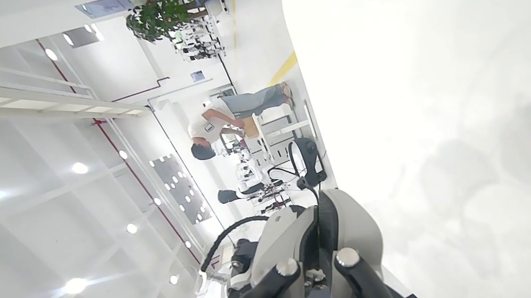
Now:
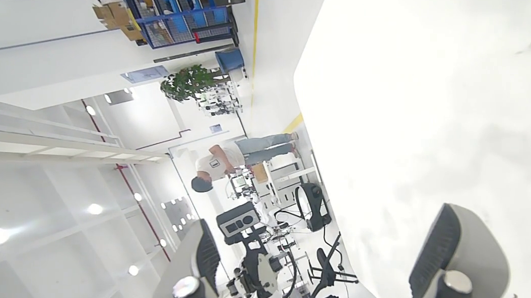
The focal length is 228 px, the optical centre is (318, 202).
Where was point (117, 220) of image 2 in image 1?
[106, 179]
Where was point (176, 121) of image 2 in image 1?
[152, 67]
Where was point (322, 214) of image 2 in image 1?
[317, 170]
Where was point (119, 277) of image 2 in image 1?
[118, 235]
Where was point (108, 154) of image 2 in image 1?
[82, 108]
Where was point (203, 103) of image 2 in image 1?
[180, 44]
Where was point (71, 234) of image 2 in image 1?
[60, 194]
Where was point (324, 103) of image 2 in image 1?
[323, 28]
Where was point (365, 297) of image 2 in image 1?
hidden
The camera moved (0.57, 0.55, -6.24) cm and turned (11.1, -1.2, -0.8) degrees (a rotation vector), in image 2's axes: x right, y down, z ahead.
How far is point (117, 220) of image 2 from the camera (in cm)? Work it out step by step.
Match in image 1: (106, 179)
Lens distortion: small
Corrected for the turn = (106, 179) rotated by (-11.1, 1.2, 0.8) degrees = (115, 220)
Shift in x = 115 - 117 = -2 px, too small to triangulate
Estimated depth ≈ 506.8 cm
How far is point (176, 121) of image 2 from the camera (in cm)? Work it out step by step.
Match in image 1: (152, 67)
Lens distortion: small
Corrected for the turn = (152, 67) rotated by (-11.1, 1.2, 0.8) degrees = (175, 121)
Shift in x = 175 - 176 = -1 px, too small to triangulate
Estimated depth ≈ 564.5 cm
